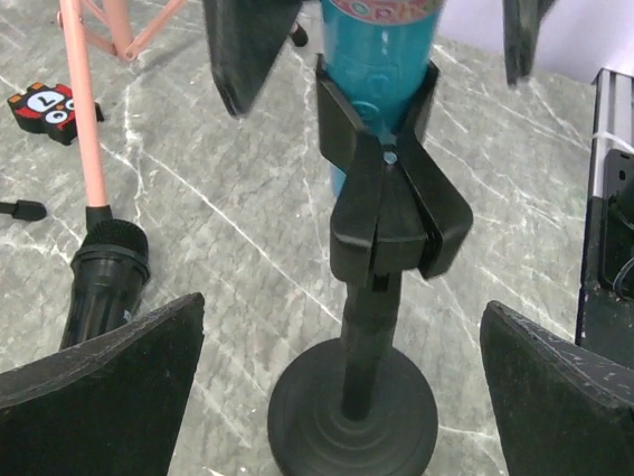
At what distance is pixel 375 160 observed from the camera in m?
0.170

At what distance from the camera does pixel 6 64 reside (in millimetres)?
532

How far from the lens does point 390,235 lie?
161 mm

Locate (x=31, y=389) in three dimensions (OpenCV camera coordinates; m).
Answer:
(-0.046, 0.025, 0.082)

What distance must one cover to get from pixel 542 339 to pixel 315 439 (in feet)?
0.732

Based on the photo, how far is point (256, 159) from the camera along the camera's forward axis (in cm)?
46.9

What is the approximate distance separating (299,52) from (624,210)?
15.89 inches

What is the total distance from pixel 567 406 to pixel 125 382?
0.088 m

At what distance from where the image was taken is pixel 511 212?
0.448 metres

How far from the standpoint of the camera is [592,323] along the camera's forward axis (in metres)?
0.373

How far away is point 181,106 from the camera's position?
0.510 metres

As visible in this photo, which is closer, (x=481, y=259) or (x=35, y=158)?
(x=481, y=259)

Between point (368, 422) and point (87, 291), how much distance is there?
0.197 m

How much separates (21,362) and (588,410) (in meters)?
0.352

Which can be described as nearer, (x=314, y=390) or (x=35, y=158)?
(x=314, y=390)

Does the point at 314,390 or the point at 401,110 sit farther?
the point at 314,390

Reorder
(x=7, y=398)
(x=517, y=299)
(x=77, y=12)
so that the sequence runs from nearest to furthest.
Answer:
(x=7, y=398) < (x=77, y=12) < (x=517, y=299)

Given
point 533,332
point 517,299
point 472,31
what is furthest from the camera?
point 472,31

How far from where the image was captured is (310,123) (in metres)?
0.510

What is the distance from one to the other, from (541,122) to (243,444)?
0.473 metres

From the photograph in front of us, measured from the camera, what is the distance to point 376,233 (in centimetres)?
16.1

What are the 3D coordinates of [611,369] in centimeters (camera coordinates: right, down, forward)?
(5.7, 2.5, 8.7)

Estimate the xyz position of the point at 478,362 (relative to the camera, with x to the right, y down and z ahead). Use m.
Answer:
(0.120, 0.092, 0.348)
